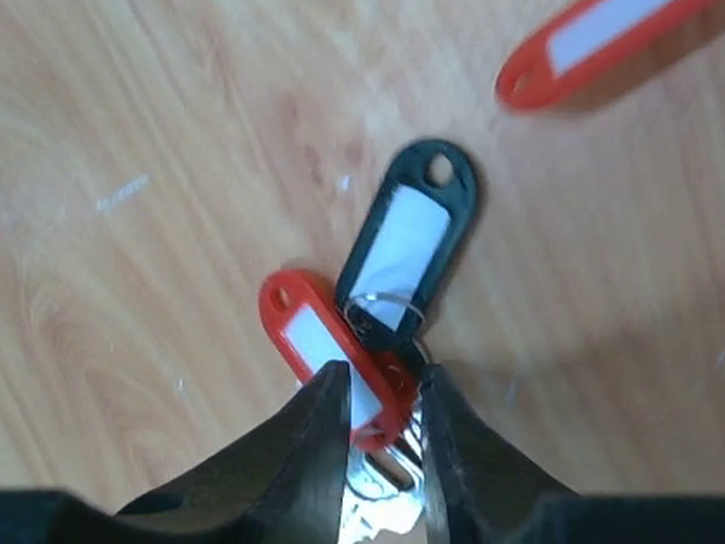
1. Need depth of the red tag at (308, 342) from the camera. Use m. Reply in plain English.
Maybe 0.156m.
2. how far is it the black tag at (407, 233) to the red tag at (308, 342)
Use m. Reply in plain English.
About 0.035m apart.
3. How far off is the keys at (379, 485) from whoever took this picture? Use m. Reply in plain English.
Roughly 0.160m.
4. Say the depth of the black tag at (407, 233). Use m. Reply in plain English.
The black tag at (407, 233) sits about 0.143m away.
